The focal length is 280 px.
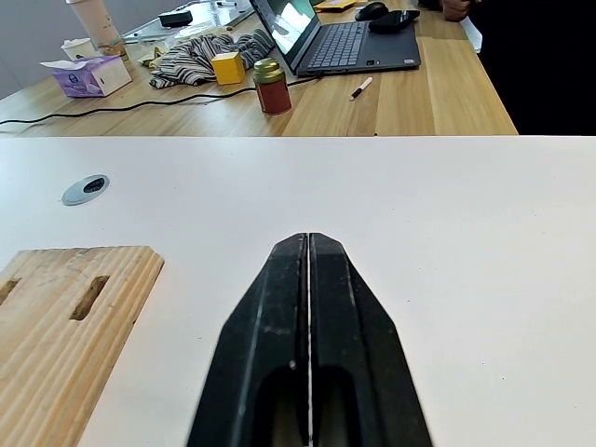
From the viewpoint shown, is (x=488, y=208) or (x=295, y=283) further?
(x=488, y=208)

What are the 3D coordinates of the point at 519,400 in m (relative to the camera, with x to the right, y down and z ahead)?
(0.123, 0.096, 0.161)

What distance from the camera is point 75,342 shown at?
0.649 feet

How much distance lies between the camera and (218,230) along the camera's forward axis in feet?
0.96

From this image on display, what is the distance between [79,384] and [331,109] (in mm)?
467

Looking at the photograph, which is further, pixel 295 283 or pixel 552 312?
pixel 552 312

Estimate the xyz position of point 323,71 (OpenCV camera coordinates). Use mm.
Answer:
(40, -328, 577)

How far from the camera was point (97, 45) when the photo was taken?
0.83 metres

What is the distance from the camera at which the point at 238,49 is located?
2.290ft

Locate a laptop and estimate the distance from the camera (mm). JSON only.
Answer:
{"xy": [345, 43], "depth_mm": 666}

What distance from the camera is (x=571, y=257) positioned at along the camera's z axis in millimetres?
217

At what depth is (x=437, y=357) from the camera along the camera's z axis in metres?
0.18

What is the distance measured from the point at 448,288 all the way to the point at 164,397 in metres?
0.21

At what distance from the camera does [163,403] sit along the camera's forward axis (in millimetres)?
185

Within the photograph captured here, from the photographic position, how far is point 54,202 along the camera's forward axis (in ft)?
1.22

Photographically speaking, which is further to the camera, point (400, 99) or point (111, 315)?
point (400, 99)

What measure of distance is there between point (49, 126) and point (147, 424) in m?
0.71

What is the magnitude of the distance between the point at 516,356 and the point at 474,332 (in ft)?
0.08
